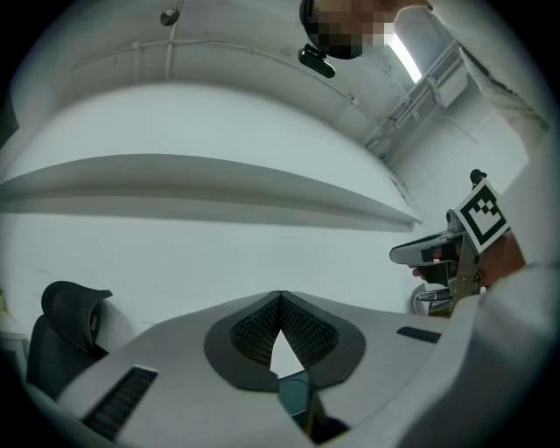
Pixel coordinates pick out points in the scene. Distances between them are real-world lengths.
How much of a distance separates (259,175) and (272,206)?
0.164 m

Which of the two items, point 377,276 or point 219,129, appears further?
point 377,276

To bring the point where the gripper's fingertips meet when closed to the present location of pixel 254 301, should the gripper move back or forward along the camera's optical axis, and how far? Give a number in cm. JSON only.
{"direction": "back", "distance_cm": 2.1}

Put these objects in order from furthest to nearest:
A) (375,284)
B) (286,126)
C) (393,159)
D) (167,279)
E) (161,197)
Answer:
(393,159)
(286,126)
(375,284)
(161,197)
(167,279)

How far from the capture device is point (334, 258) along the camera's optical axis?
2.026ft

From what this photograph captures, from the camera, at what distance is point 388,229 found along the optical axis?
1.083 m

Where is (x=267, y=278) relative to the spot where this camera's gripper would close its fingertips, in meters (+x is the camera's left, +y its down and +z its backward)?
(0.052, 0.139, -0.339)

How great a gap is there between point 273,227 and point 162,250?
0.426m

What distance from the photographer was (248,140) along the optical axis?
0.534 meters

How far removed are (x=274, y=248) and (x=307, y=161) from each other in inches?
18.53

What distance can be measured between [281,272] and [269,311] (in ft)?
1.337

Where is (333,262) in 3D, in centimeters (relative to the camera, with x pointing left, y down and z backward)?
(-26.3, 18.6, -60.3)

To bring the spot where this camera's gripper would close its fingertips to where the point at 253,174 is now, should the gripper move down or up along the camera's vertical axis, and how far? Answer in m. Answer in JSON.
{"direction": "up", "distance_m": 0.252}

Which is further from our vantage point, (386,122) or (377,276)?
(386,122)

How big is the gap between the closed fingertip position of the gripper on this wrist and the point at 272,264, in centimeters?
38.6

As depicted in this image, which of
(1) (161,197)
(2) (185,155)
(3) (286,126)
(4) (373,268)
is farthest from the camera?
(3) (286,126)

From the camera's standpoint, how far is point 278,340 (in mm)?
352

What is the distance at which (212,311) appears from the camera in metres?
0.071

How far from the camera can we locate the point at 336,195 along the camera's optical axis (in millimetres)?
709

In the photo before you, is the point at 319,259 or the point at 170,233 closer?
the point at 170,233

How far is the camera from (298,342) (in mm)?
77

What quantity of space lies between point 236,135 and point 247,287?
634mm

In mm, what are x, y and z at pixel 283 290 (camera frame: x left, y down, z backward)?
(-12, 236, -448)

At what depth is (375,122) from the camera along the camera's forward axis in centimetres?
167.6

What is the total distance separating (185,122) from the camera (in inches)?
17.49

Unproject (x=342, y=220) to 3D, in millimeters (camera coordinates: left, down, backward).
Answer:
(-403, -30, -801)

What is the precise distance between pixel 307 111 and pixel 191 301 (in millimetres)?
2370
